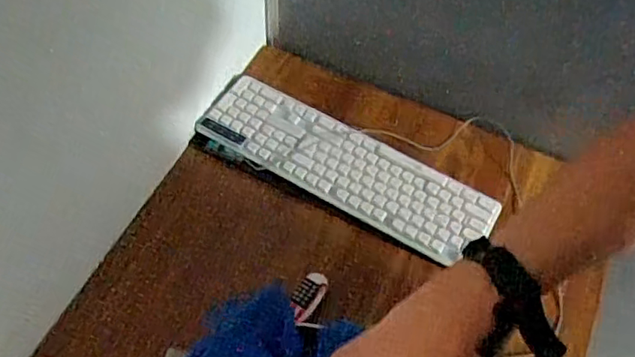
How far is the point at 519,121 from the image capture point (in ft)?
2.685

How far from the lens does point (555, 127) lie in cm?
80.8

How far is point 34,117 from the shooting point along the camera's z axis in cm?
83.7

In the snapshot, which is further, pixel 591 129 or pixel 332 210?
pixel 332 210

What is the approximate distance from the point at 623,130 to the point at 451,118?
0.828 ft

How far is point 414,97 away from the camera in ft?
2.887

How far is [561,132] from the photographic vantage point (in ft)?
2.661

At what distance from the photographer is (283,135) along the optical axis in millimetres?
838

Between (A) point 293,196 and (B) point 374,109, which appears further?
(B) point 374,109

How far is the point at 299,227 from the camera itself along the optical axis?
0.795 m

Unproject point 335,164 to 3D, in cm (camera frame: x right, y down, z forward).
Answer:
(2.5, -1.9, 81.3)

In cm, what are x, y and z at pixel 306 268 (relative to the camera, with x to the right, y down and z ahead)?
(-1.5, 12.3, 79.0)

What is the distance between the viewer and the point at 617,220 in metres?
0.762

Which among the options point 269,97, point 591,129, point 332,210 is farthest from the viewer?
point 269,97

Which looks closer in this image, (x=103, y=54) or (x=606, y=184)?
(x=606, y=184)

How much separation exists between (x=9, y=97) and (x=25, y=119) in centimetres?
3.6

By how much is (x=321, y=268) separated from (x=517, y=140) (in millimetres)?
341

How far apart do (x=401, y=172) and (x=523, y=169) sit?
0.185m

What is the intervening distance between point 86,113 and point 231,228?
0.932 feet

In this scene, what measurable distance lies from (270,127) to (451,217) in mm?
289

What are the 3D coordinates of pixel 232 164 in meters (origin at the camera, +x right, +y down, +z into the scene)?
(-0.122, -0.020, 0.836)

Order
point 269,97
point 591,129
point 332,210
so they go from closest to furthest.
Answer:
point 591,129
point 332,210
point 269,97

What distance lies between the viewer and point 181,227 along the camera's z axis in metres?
0.841
